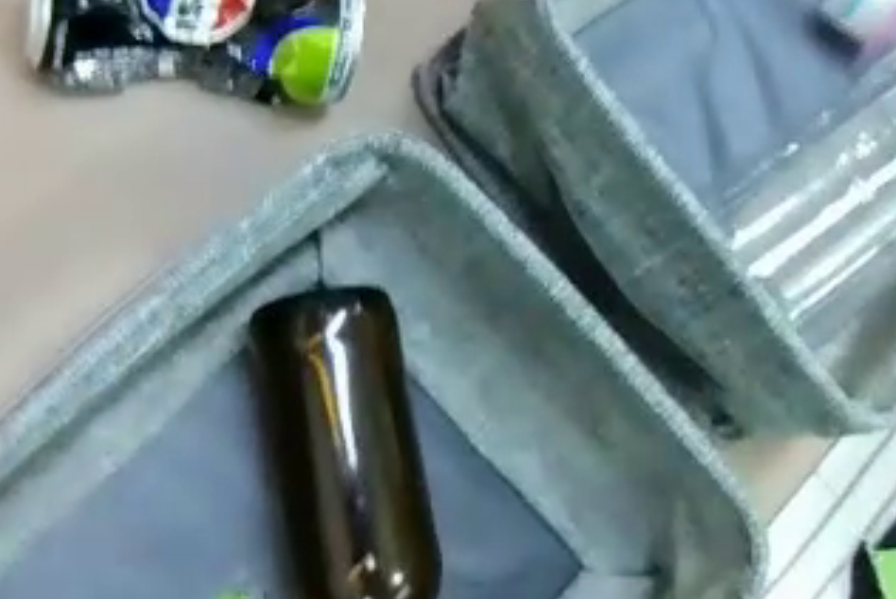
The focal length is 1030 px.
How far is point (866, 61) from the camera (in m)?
0.509
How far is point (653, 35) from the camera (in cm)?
47.3
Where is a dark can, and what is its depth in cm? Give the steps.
Pixel: (194, 15)
Edge pixels: (30, 1), (364, 30)
Size in the image = √((364 - 30)² + (30 - 1)²) = 335 px
Actual size ≈ 12.6 cm
Distance = focal length × actual size / size in the image = 1030 × 12.6 / 335 = 38.7 cm
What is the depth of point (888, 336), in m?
0.396
